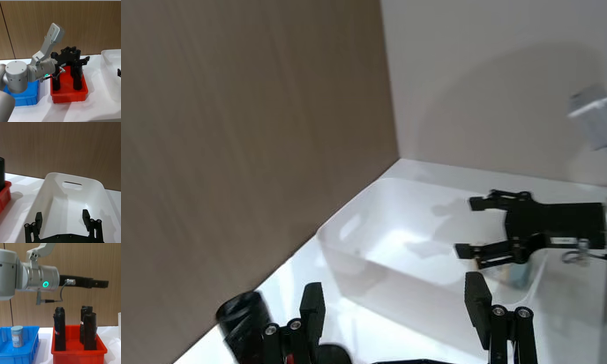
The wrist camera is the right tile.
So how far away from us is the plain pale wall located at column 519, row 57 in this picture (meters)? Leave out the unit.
0.653
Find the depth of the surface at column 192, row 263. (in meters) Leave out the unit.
0.501
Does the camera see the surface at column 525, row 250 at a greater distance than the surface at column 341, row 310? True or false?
False
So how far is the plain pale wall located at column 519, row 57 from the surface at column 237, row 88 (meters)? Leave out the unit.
0.519
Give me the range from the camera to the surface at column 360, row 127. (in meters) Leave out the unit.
0.774
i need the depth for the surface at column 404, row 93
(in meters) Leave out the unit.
0.830
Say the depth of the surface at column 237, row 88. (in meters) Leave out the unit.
0.510
